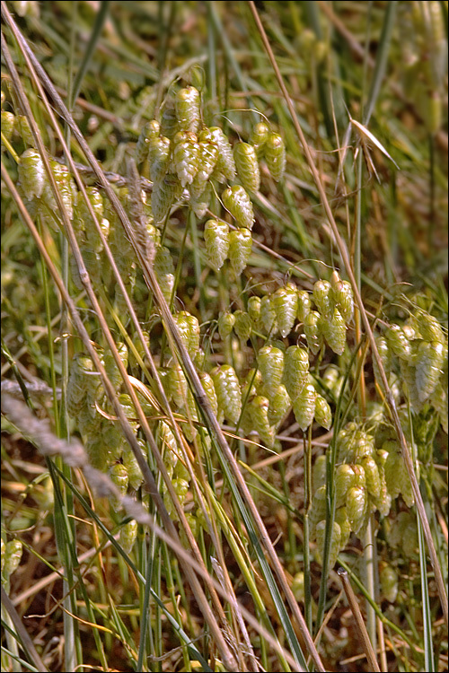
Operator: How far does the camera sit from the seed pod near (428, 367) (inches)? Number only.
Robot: 11.8
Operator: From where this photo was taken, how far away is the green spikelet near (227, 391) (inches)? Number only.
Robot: 11.9
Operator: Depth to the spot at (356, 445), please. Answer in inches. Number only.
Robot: 12.2
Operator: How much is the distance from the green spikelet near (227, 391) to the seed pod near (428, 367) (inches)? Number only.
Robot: 2.2
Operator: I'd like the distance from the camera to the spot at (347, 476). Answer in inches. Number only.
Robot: 11.9
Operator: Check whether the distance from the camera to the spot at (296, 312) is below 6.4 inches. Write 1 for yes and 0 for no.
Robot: 0
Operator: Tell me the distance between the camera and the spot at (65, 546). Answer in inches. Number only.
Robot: 12.0
